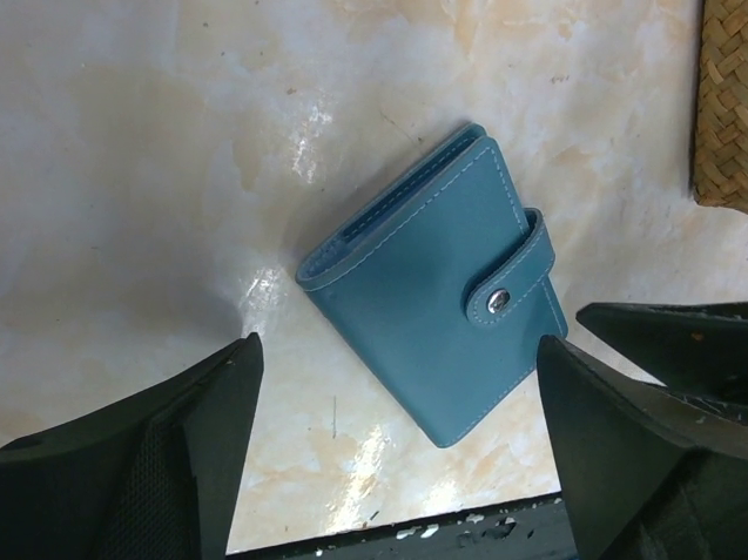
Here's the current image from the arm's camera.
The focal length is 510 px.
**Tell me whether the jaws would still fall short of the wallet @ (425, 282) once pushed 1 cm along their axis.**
Yes.

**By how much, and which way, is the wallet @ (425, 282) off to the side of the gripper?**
1 cm to the right to line up with the wallet @ (425, 282).

